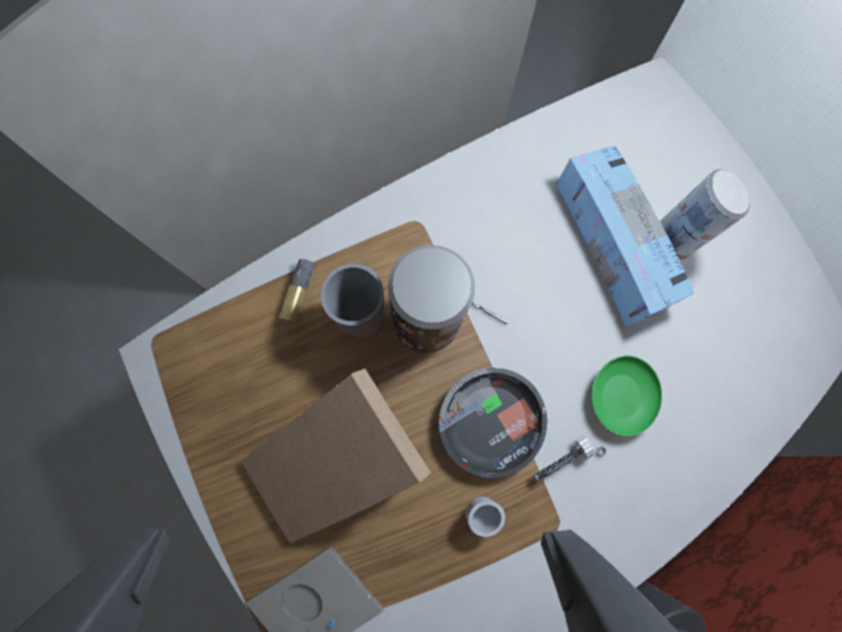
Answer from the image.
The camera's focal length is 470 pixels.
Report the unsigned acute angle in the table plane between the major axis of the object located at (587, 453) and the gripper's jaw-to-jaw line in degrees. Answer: 26
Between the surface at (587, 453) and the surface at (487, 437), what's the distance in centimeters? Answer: 9.9
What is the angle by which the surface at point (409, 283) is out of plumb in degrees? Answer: 90
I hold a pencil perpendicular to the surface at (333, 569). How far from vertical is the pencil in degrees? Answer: 1
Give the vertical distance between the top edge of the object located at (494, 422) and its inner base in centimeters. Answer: 1.6
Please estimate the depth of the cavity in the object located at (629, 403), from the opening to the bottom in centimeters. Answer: 1.8
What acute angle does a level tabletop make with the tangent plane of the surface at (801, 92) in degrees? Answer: 90
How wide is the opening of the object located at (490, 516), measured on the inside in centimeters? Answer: 2.7
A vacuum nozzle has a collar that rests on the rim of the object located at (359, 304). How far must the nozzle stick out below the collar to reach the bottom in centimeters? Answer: 7.6
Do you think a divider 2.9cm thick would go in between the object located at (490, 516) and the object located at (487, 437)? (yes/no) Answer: no
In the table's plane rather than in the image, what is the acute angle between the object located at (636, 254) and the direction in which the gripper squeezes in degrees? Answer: 71
